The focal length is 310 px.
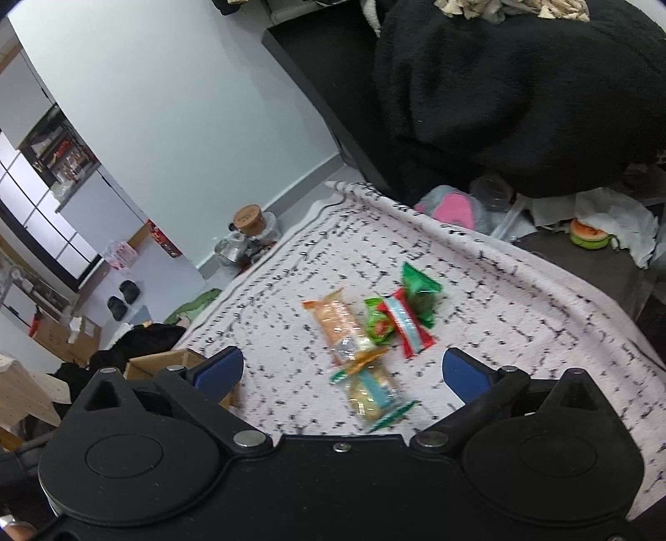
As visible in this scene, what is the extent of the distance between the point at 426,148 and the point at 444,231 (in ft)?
0.375

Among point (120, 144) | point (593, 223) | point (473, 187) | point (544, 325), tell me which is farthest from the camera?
point (120, 144)

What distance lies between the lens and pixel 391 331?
0.330m

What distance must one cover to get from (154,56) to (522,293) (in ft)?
4.437

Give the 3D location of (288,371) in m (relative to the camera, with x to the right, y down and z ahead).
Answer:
(-0.065, 0.119, 0.362)

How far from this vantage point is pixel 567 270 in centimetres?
30.7

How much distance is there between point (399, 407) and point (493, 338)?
114mm

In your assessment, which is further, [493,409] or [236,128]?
[236,128]

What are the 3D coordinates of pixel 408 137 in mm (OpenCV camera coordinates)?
(82, -167, 352)

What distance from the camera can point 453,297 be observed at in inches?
12.63

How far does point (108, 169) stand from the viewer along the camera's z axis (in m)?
0.940

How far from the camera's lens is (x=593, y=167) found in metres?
0.229

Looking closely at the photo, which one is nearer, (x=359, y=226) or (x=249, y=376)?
(x=249, y=376)

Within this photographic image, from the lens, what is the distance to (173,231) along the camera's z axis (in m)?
1.244

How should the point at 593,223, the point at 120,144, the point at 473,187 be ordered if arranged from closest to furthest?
the point at 593,223
the point at 473,187
the point at 120,144

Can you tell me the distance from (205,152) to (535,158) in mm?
1249

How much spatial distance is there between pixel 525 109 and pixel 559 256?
0.187 metres

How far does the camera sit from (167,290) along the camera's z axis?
150.8 cm

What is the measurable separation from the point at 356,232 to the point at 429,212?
0.117m

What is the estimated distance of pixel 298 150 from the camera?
1380mm

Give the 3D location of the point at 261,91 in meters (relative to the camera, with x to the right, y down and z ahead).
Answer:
(-0.347, -0.781, 1.139)

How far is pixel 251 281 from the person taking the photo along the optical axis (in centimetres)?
48.8

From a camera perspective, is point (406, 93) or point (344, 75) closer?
point (406, 93)
